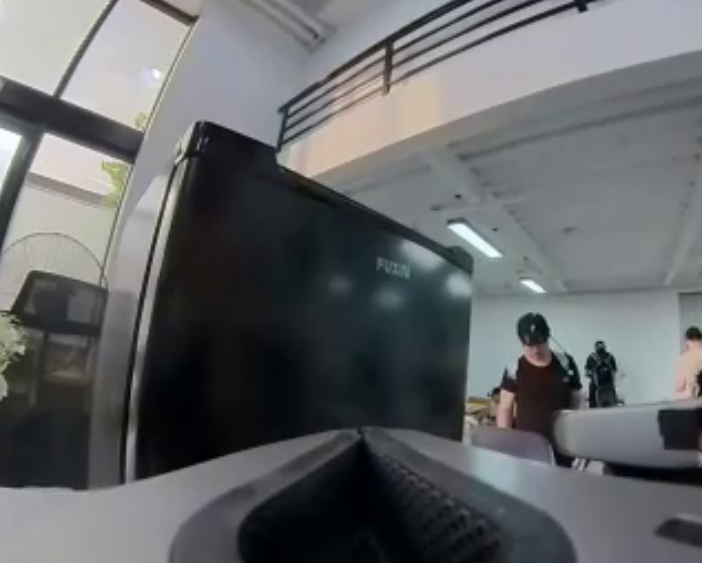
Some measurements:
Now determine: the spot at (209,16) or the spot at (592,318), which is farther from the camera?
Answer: The farther one is the spot at (592,318).
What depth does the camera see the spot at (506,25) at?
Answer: 1.80 metres, roughly.
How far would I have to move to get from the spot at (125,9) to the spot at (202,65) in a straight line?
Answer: It's about 1.19 metres.
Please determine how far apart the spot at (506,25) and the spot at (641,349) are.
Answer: About 5.63 metres.
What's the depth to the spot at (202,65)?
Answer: Approximately 3.10 metres.
